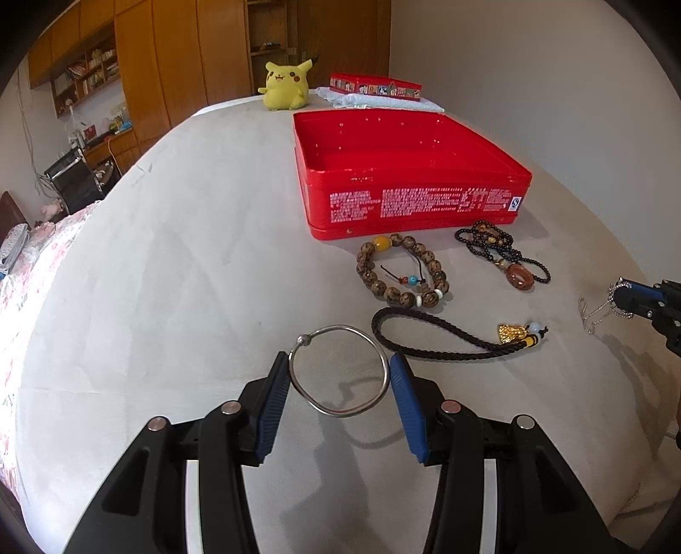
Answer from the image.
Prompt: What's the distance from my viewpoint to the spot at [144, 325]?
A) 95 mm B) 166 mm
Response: B

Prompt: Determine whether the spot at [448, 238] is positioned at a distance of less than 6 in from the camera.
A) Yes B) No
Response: B

